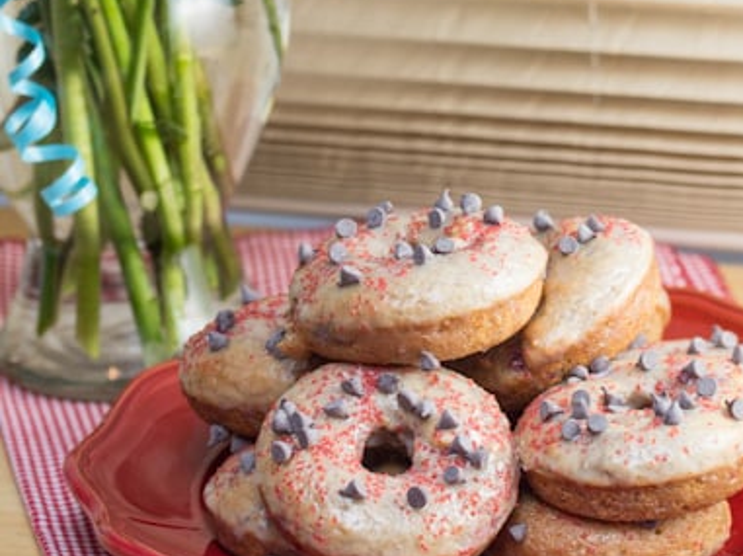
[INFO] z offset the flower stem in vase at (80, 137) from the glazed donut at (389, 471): 0.134 m
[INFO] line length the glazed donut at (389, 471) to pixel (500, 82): 0.339 m
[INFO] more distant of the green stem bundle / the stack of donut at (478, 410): The green stem bundle
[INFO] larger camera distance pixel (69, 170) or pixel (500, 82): Pixel (500, 82)
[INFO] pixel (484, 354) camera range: 0.870 m
